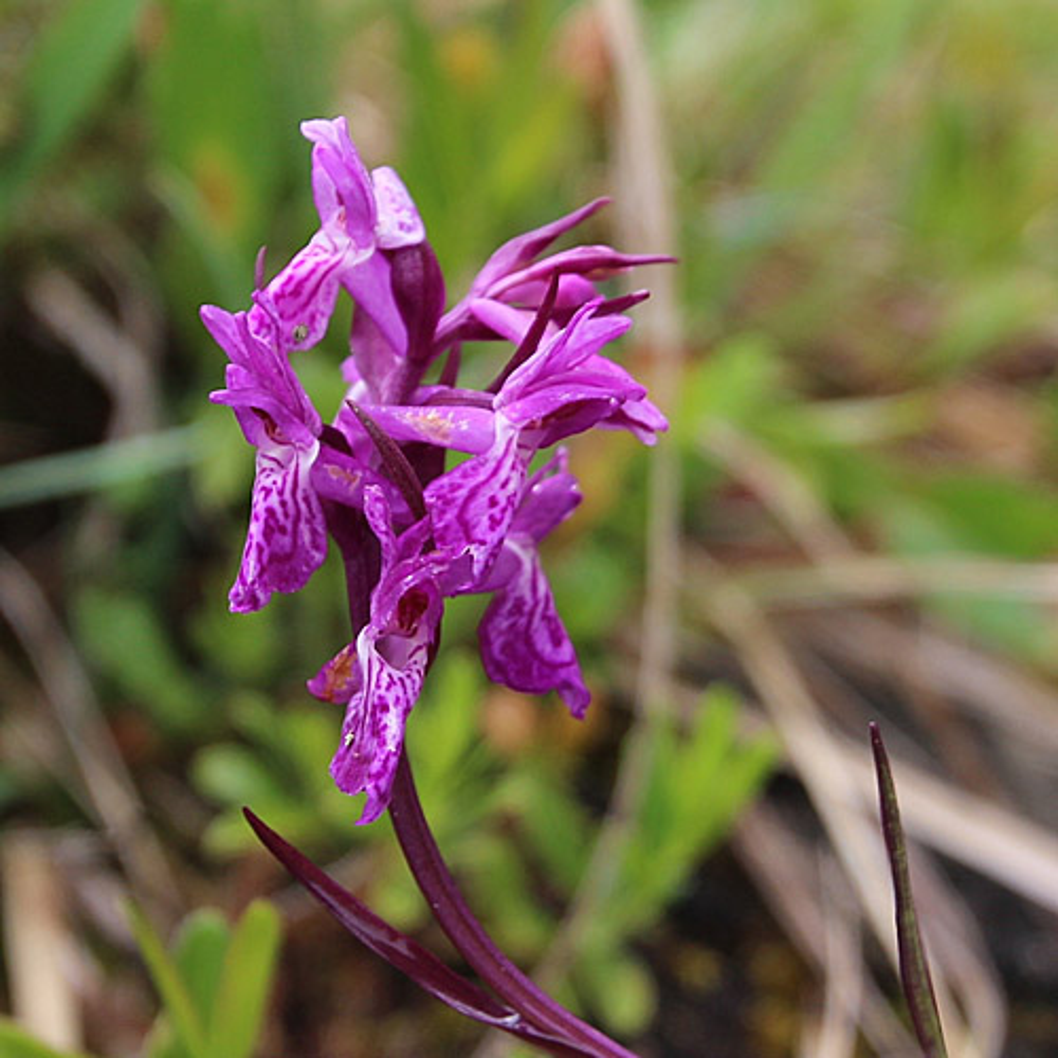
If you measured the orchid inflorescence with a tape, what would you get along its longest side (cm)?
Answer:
3.7cm.
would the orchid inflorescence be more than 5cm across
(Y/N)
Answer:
N.
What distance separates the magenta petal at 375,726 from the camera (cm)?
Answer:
11.4cm.
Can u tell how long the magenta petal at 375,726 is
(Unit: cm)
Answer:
1.0cm.
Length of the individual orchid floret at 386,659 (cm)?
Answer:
1.8cm.
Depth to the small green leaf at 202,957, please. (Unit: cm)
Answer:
15.2cm.
